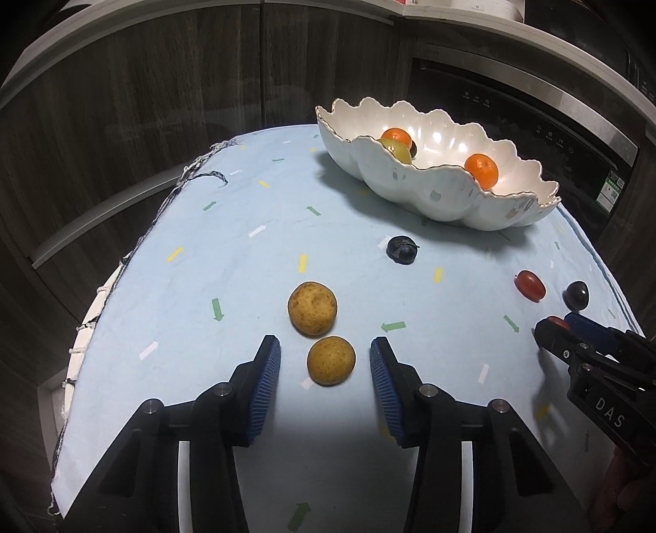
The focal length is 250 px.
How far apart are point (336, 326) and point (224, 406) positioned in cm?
7.9

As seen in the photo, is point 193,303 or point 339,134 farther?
point 339,134

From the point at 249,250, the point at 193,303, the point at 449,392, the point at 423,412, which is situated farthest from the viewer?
the point at 249,250

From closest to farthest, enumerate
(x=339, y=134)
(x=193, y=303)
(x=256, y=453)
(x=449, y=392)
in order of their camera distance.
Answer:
(x=256, y=453) → (x=449, y=392) → (x=193, y=303) → (x=339, y=134)

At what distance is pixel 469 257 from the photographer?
0.180 metres

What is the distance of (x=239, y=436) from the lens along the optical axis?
63 mm

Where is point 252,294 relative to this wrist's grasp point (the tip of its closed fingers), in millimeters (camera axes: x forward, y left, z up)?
(16, 43, 25)

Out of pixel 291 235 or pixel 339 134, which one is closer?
pixel 291 235

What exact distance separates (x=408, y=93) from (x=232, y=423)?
75.5 centimetres

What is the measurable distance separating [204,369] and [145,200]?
0.437 meters

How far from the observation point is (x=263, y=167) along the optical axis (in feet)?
0.846

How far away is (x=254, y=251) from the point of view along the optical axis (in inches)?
6.70

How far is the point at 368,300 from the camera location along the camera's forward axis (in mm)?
149

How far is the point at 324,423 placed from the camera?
0.101 m

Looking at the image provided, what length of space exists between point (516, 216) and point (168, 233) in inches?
10.95

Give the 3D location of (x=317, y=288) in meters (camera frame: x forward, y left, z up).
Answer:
(0.128, 0.004, -0.005)

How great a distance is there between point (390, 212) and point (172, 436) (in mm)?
218

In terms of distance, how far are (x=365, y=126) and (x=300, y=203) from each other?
18.2 centimetres

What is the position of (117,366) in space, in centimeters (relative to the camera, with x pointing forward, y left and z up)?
(10.3, 12.1, -5.1)

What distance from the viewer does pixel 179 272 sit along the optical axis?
15.2cm

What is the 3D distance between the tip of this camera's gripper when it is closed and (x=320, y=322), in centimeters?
1.6

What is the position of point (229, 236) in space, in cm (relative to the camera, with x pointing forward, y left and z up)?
(17.9, 7.2, 3.2)

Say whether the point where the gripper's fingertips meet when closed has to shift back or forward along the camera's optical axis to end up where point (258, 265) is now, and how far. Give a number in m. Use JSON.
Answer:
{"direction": "forward", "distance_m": 0.032}

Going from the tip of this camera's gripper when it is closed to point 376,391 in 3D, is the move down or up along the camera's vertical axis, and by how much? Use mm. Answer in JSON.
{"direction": "down", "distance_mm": 20}

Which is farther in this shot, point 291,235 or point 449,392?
point 291,235

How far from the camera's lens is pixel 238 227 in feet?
0.613

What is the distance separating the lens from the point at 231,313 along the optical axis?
137mm
